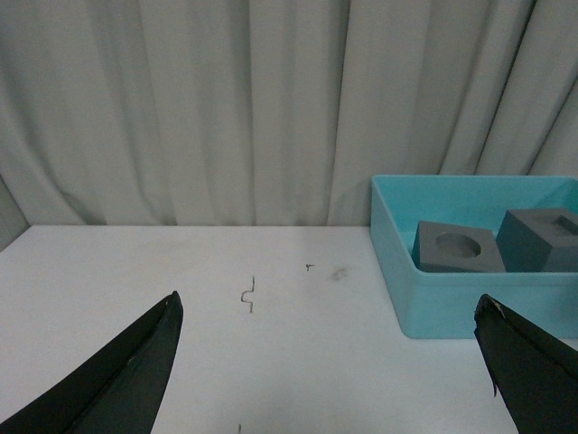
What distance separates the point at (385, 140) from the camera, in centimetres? 52 centimetres.
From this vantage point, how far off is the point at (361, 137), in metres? 0.51 metres.
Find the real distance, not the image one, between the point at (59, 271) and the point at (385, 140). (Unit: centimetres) 51 centimetres.
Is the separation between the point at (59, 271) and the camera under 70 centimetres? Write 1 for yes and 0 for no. 1
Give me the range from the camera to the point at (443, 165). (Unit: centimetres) 54 centimetres.
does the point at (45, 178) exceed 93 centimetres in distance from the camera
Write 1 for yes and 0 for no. 0
